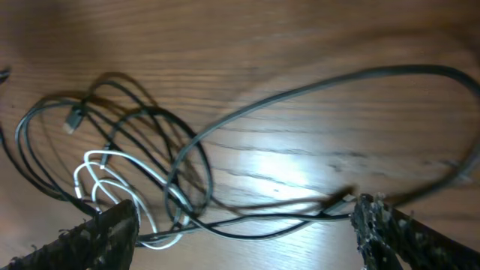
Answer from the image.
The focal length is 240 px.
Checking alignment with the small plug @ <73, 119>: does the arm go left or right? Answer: Left
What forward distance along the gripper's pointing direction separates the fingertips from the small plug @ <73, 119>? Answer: Approximately 18.0 centimetres
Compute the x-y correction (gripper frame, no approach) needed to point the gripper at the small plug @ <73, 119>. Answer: Left by 18.5 centimetres, down by 2.7 centimetres
